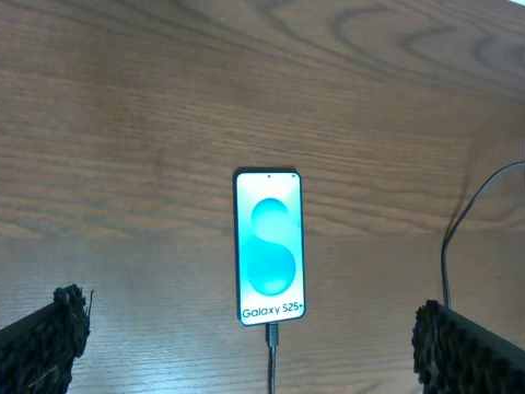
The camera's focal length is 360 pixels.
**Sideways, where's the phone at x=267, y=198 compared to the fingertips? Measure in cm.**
1.8 cm right

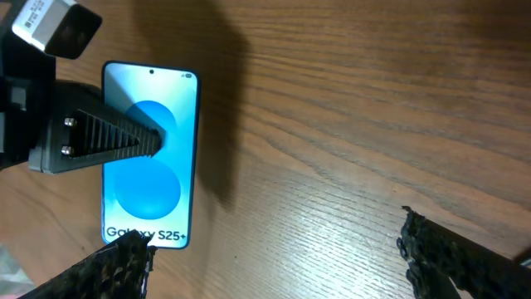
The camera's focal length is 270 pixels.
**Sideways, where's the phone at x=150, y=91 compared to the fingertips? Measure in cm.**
8.8 cm left

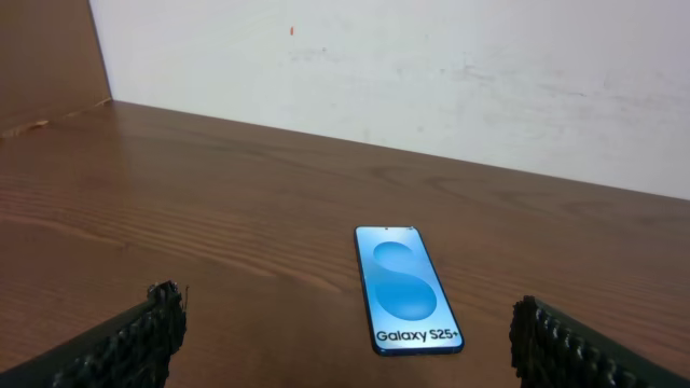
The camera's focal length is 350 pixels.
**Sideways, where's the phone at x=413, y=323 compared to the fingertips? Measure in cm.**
5.5 cm right

